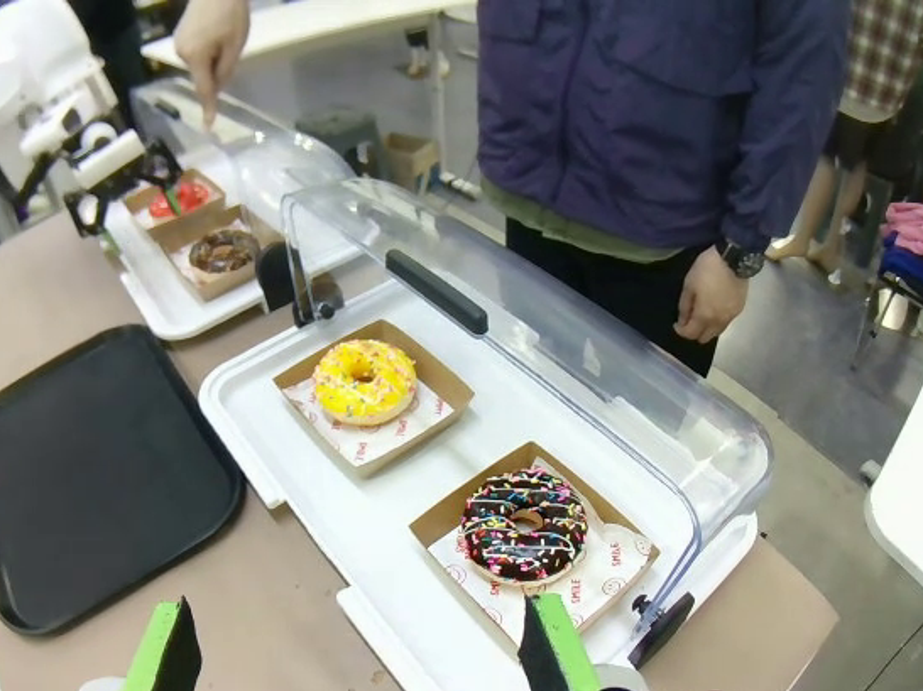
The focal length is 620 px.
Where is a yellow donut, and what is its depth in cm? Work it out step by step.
Pixel: (365, 379)
Edges: (315, 382), (415, 382)
Span in the image = 415 - 315 = 100 px
Actual span: about 9.2 cm
Distance = focal length * actual span / span in the image = 620 * 9.2 / 100 = 57.0 cm
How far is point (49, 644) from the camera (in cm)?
47.4
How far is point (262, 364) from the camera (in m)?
0.637
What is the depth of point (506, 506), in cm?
46.5
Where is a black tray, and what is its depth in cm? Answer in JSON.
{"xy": [102, 477], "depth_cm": 58.7}
